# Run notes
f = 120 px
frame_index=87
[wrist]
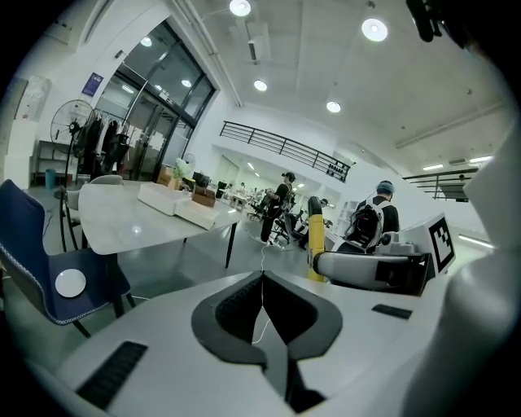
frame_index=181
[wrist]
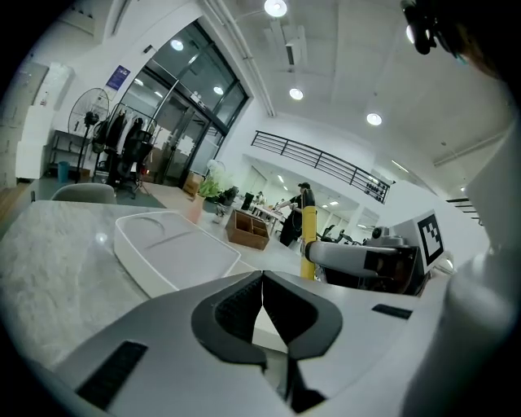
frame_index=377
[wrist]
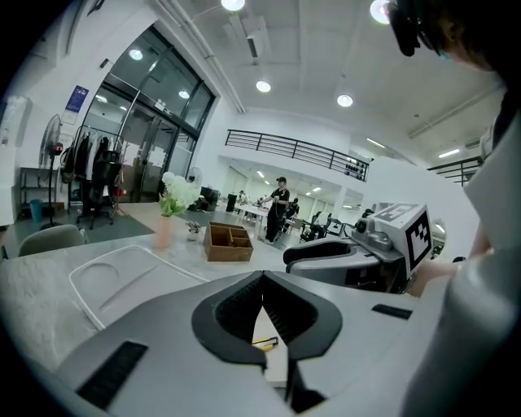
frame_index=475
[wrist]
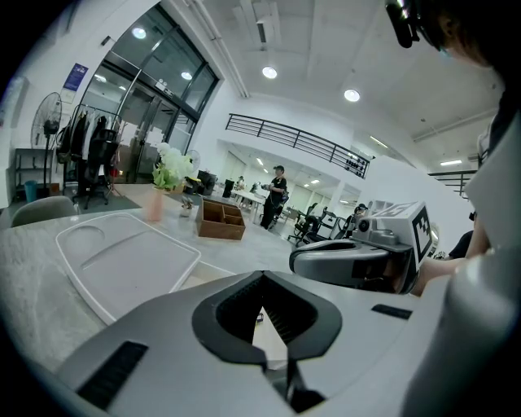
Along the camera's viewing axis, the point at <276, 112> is 13 feet out.
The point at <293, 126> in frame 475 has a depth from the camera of 13 feet.
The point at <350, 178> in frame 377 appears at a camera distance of 13 feet.
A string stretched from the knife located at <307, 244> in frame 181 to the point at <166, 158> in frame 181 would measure 13 feet.
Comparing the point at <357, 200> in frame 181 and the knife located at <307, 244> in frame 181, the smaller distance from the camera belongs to the knife located at <307, 244> in frame 181.
